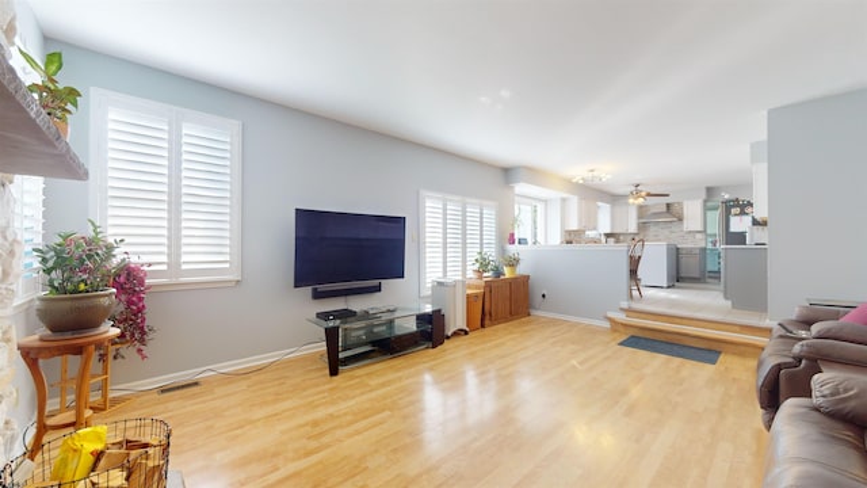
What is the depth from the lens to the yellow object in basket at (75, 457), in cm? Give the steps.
Opposite edges: (95, 425), (61, 483)
Physical size across the view: about 19.8 cm
Size in pixels = sqrt((95 - 61)^2 + (483 - 425)^2) = 67 px
Focal length: about 340 px
Distance from the camera = focal length * physical size / size in pixels = 340 * 19.8 / 67 = 100.5 cm
